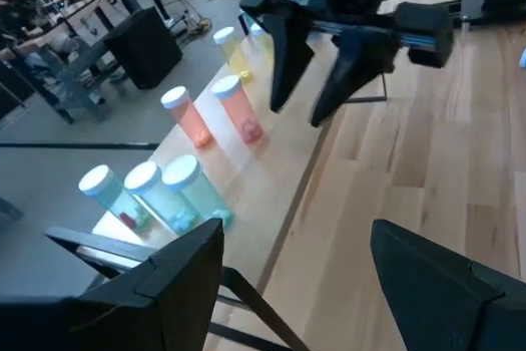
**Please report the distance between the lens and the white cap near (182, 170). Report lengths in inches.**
approximately 8.9 inches

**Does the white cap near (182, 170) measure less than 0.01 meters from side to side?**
no

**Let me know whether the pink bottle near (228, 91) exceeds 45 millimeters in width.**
no

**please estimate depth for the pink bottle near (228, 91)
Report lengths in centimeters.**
approximately 27.8 centimeters

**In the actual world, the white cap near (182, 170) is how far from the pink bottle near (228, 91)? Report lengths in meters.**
approximately 0.090 meters

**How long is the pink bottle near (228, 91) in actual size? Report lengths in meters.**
approximately 0.065 meters

